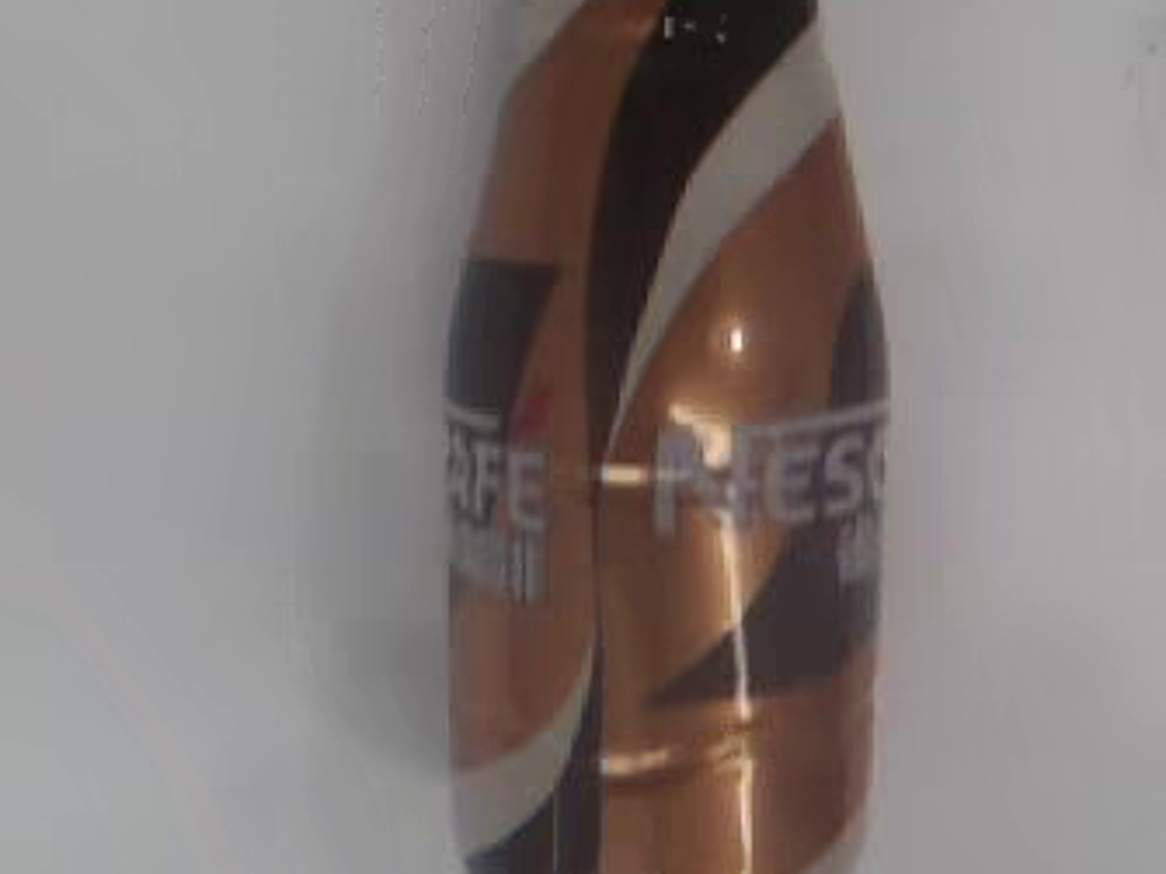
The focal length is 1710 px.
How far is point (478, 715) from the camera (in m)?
0.222
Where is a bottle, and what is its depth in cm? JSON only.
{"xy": [663, 391], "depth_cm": 19.7}
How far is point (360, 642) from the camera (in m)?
0.258
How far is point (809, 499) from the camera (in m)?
0.203
